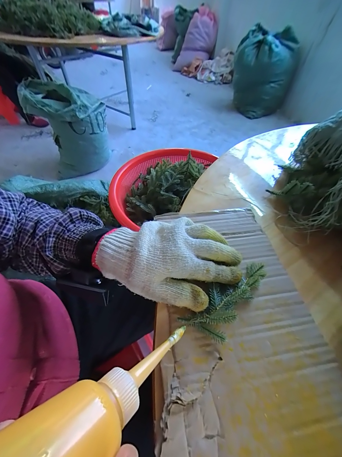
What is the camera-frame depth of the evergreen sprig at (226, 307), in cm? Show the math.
Opposite edges: (262, 263), (213, 340)
True size across the view ~ 10.7 cm
Size in the image = sqrt((262 - 213)**2 + (340 - 263)**2) = 91 px
Focal length ~ 190 px
Distance = focal length * true size / size in the image = 190 * 10.7 / 91 = 22.3 cm
